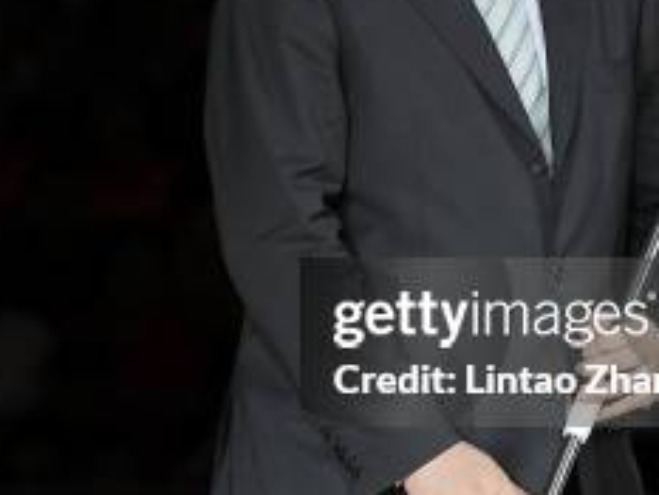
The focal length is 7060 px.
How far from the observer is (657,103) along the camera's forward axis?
28.7ft

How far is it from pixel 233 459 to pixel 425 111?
1.64 ft

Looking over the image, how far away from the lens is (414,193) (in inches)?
329

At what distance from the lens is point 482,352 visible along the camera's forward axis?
831 cm

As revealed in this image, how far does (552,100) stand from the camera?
8.46 m

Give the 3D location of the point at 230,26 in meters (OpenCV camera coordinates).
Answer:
(-0.12, -0.27, 8.50)

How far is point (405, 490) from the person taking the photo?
8.20 m

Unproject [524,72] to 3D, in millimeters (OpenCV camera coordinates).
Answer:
(234, -210, 8476)

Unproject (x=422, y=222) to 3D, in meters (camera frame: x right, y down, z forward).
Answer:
(0.11, -0.03, 8.34)

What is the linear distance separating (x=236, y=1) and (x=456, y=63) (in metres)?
0.29

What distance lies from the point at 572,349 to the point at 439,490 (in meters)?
0.31

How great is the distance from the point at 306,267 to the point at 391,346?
135 millimetres

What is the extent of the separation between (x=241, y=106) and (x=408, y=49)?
211 millimetres

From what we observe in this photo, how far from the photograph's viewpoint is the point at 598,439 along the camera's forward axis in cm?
844

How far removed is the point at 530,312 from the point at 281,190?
0.35 metres

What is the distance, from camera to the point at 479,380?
833 centimetres

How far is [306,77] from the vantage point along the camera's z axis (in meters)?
8.34

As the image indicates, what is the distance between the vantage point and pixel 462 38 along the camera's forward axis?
27.6ft
